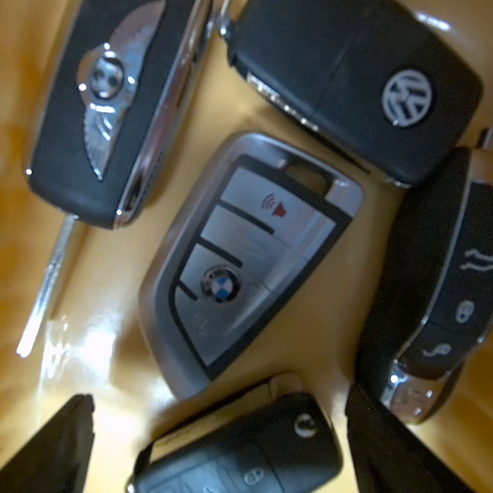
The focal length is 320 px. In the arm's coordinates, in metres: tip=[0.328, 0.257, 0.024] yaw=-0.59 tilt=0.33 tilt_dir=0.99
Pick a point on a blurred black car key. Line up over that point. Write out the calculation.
Blurred black car key: pixel (238, 458)
Where the gripper would land: (214, 385)
Error right in the picture ≈ 0.007 m
Error up in the picture ≈ -0.012 m
Picture right, in the arm's axes = (cos(yaw), sin(yaw)) = (cos(-0.59), sin(-0.59)) = (0.831, -0.556)
Picture up, in the arm's axes = (-sin(yaw), cos(yaw)) = (0.556, 0.831)
Move = error right × picture right + error up × picture up = 0.007 × (0.831, -0.556) + (-0.012) × (0.556, 0.831) = (-0.001, -0.014) m
New position = tip + move = (0.328, 0.257) + (-0.001, -0.014) = (0.327, 0.243) m
Length of the move = √((-0.001)² + (-0.014)²) = 0.014 m
Lined up already (within 0.02 m)? 0.014 < 0.02, so yes
